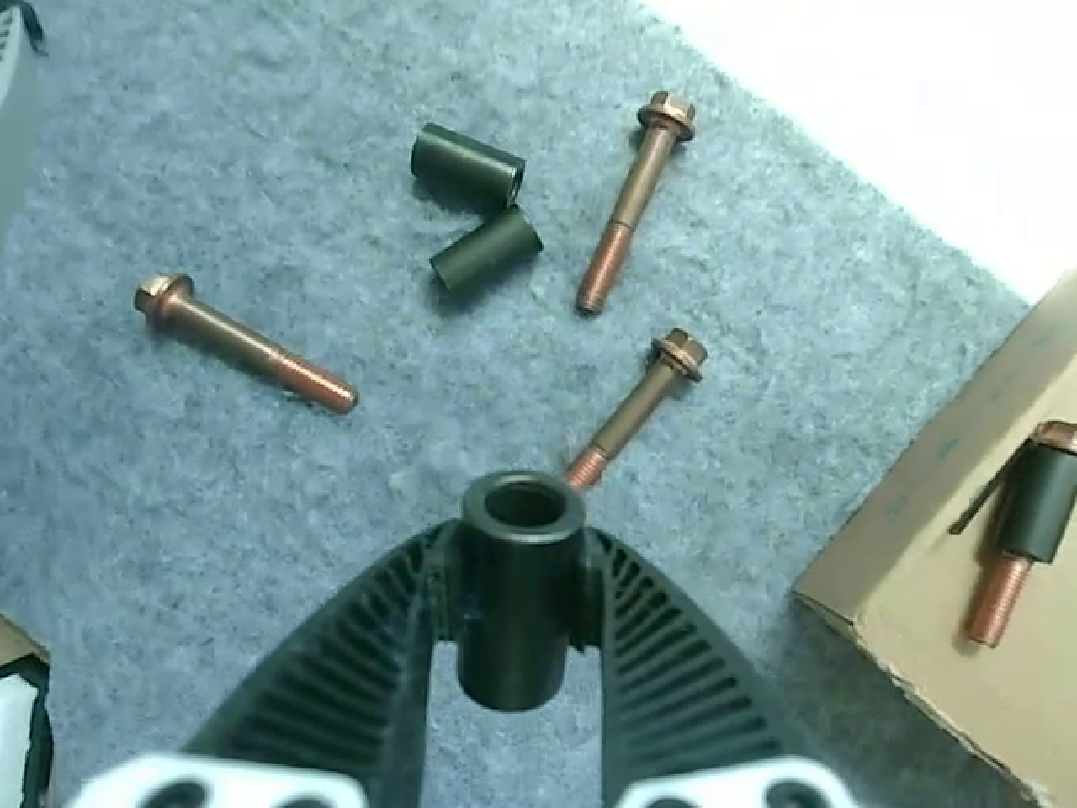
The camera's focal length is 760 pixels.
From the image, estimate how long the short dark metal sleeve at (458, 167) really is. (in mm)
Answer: 36 millimeters
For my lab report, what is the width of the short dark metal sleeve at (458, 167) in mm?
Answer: 18 millimeters
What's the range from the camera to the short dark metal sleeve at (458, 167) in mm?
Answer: 245 millimeters
